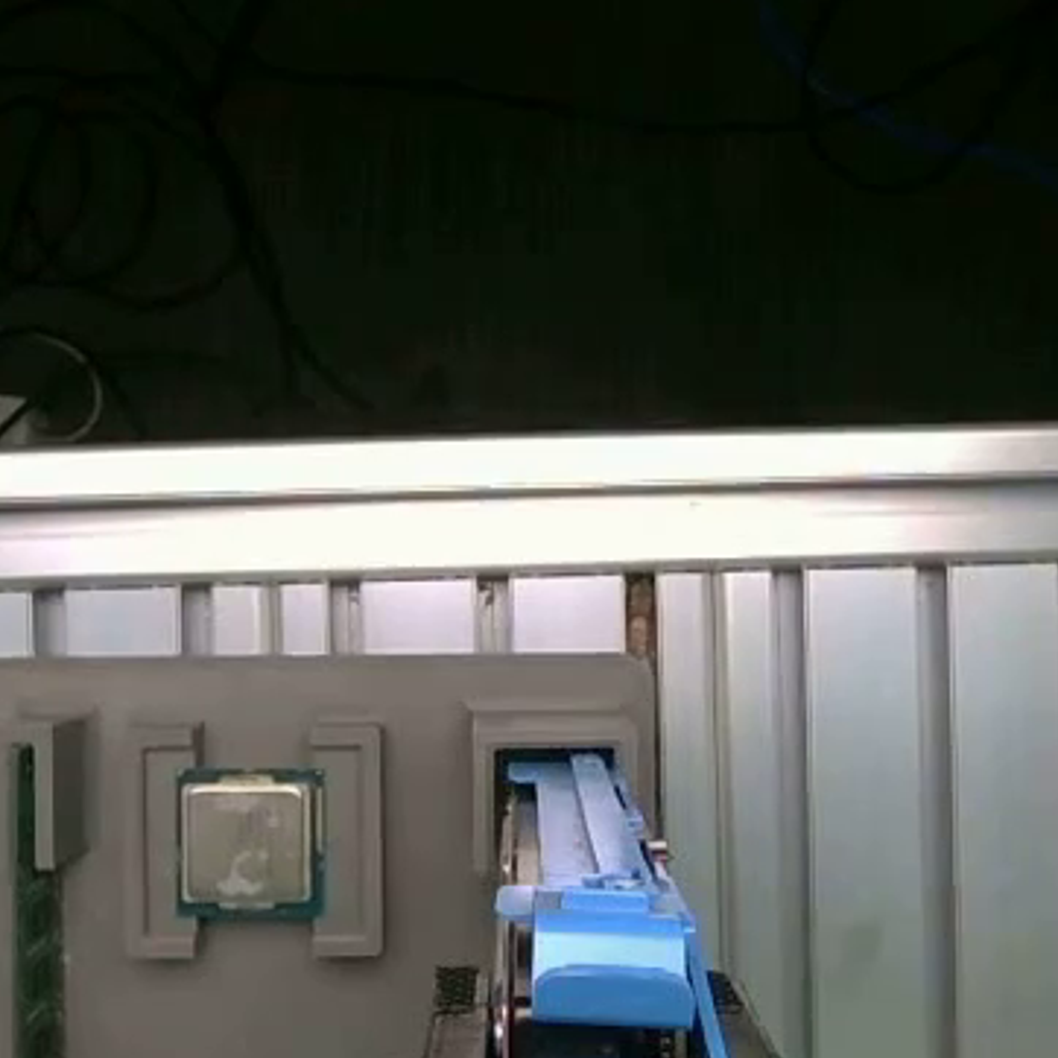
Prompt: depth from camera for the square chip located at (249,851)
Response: 29.0 cm from the camera.

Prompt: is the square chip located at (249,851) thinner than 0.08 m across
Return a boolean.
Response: True

